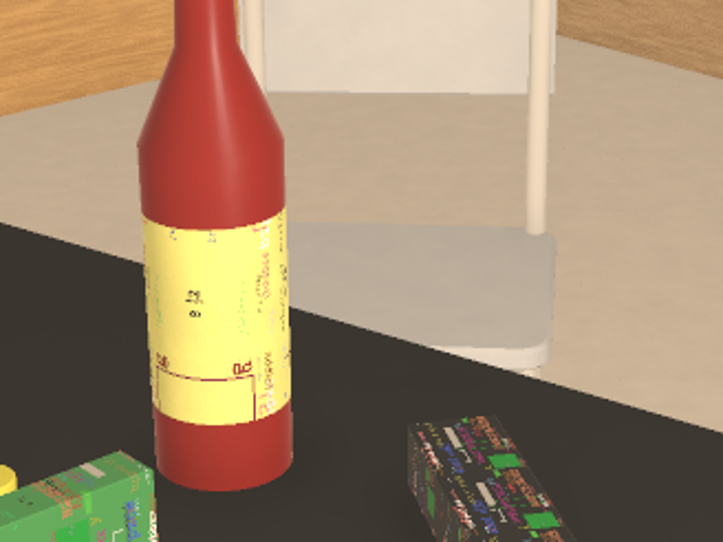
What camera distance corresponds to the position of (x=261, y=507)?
3.335 ft

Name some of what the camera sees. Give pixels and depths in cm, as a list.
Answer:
- bottle (214, 239): 97.9 cm

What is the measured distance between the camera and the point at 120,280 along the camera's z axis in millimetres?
1312

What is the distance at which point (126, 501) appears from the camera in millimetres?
891

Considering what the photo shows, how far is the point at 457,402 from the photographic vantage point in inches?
44.60

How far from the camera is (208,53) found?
965 millimetres

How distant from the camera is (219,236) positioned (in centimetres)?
97.9
